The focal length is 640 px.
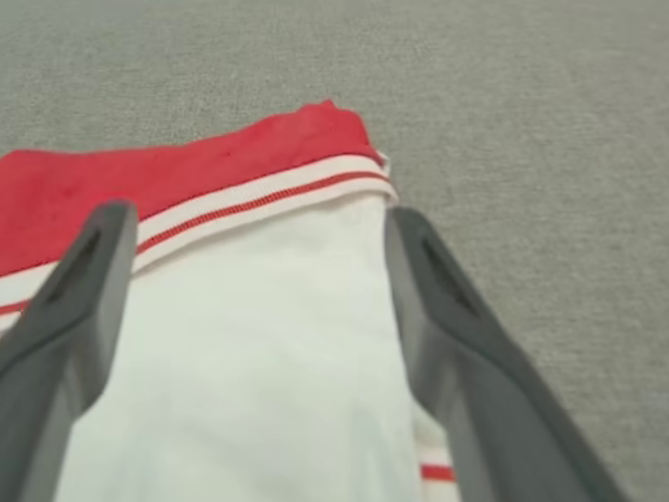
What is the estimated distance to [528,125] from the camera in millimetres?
239

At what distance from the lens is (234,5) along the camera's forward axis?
333 millimetres

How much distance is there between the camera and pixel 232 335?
16.8 cm

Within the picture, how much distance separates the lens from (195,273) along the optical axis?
180 mm

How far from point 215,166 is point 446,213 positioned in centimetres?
7.6

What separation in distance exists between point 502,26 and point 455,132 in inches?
3.90

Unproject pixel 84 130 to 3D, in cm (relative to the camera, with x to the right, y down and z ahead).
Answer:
(-9.8, -4.7, 23.9)

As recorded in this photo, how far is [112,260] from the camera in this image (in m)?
0.089

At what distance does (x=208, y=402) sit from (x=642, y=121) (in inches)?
7.42

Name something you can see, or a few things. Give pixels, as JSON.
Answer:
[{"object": "white panel", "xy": [244, 458]}]

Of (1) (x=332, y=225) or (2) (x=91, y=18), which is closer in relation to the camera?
(1) (x=332, y=225)

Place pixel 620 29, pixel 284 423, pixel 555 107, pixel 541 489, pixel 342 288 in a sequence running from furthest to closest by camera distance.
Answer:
pixel 620 29 → pixel 555 107 → pixel 342 288 → pixel 284 423 → pixel 541 489

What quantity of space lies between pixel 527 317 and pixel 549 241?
0.101 feet

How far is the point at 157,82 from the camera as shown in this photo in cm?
26.7

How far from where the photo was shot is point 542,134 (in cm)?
23.6

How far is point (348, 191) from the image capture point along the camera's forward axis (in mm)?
195

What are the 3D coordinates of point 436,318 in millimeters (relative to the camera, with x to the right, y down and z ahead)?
(13, 9, 87)

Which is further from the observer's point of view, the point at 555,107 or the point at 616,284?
the point at 555,107
